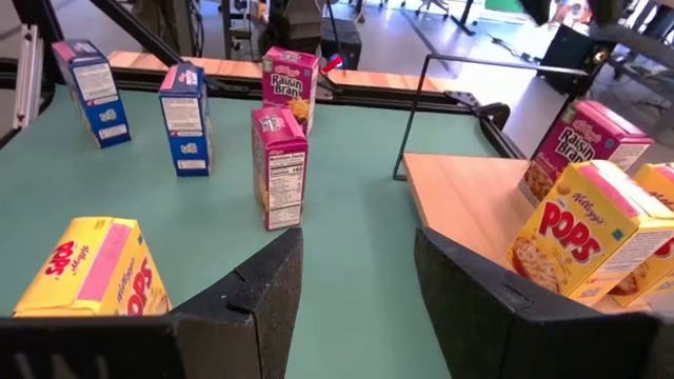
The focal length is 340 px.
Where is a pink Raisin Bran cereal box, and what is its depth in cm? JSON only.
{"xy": [279, 140], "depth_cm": 32.5}
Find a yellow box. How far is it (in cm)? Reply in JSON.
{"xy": [597, 226], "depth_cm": 25.5}
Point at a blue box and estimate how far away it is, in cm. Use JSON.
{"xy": [80, 59], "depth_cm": 40.5}
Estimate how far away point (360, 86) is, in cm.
69.3
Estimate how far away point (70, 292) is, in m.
0.186
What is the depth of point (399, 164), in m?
0.489
